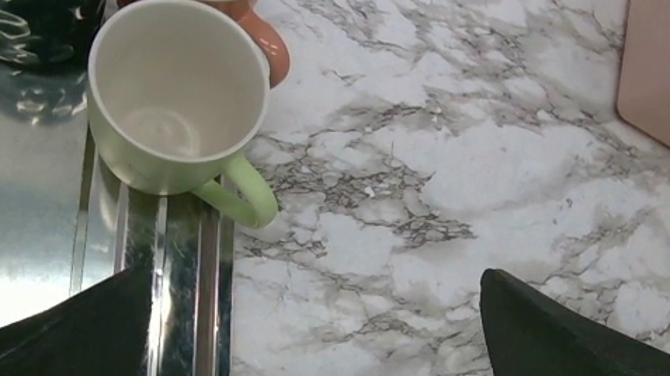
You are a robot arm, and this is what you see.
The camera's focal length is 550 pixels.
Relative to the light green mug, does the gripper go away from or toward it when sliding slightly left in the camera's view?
Toward.
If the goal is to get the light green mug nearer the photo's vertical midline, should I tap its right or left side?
Left.
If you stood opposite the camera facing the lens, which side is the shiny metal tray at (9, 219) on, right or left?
Right.
